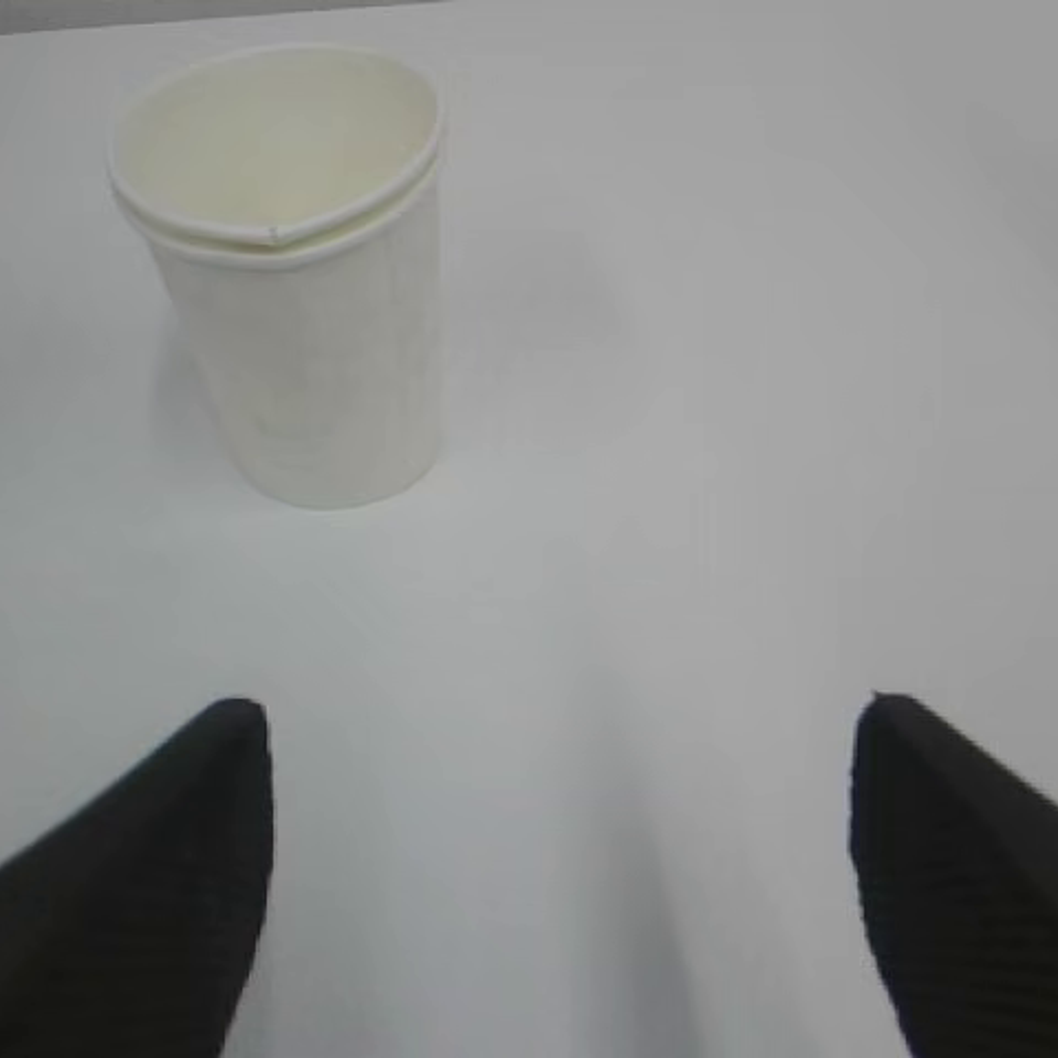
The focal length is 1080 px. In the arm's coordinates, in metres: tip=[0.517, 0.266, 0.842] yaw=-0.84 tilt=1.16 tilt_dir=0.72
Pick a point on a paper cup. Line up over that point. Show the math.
Paper cup: pixel (287, 276)
Going straight down, the gripper lands at: (544, 1053)
Offset right in the picture ~ -0.050 m
Offset up in the picture ~ 0.108 m
Picture right, in the arm's axes = (cos(yaw), sin(yaw)) = (cos(-0.84), sin(-0.84)) = (0.667, -0.745)
Picture up, in the arm's axes = (-sin(yaw), cos(yaw)) = (0.745, 0.667)
Move = offset right * picture right + offset up * picture up = -0.050 * (0.667, -0.745) + 0.108 * (0.745, 0.667) = (0.047, 0.109) m
New position = tip + move = (0.517, 0.266) + (0.047, 0.109) = (0.564, 0.375) m
Length of the move = sqrt(0.047**2 + 0.109**2) = 0.119 m
Lined up before moving (within 0.02 m)? 0.119 >= 0.02, so no
